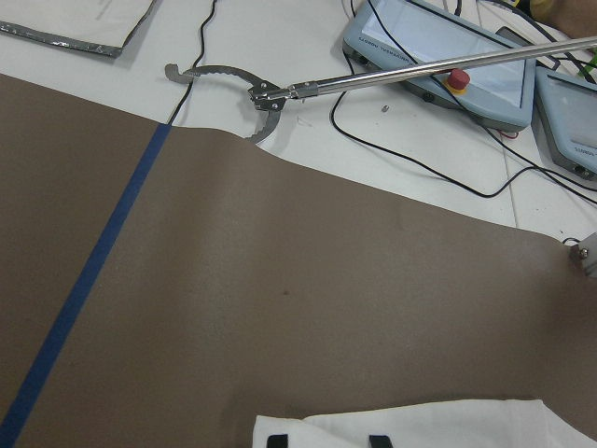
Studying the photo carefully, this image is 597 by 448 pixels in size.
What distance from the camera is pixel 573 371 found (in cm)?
31.6

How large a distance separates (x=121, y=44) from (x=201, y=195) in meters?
0.328

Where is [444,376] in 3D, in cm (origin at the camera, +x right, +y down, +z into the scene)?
(9.6, 9.9, 28.6)

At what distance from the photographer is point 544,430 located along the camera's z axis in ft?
0.920

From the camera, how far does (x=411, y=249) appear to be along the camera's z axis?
1.111 ft

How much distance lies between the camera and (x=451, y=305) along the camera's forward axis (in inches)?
12.58

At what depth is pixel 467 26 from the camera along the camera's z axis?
735 mm

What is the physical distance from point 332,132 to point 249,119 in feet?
0.349

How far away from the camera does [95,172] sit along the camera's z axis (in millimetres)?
302

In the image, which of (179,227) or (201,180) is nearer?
(179,227)

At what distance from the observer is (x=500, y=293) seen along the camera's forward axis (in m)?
0.338

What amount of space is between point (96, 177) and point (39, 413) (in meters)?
0.153

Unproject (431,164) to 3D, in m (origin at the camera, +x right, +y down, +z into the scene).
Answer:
(0.173, -0.081, 0.565)

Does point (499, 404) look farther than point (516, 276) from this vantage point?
No

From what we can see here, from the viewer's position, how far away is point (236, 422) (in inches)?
9.38

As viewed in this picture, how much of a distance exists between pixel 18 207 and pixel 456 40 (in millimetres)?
680

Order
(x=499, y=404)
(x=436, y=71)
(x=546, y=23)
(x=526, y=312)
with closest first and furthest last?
(x=499, y=404)
(x=526, y=312)
(x=436, y=71)
(x=546, y=23)

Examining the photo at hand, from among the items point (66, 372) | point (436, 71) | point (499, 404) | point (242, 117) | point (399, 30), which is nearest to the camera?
point (66, 372)

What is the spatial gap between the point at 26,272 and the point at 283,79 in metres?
0.422

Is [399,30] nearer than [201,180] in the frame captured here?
No

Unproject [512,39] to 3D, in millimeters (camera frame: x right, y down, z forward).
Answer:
(387, -339, 783)

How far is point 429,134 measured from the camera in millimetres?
598

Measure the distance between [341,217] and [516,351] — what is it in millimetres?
159
